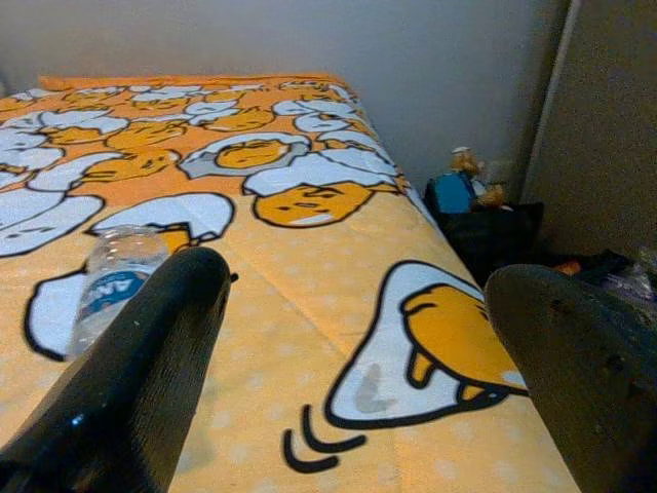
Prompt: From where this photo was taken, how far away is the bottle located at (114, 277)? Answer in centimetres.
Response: 26.3 cm

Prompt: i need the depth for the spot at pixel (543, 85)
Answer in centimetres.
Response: 121.8 cm

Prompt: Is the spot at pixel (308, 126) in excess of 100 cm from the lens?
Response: Nope

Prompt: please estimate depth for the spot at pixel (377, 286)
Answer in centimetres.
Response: 33.1 cm

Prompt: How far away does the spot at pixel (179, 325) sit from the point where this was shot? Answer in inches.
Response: 2.8 in

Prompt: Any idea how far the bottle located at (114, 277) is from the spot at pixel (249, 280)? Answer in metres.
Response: 0.105 m

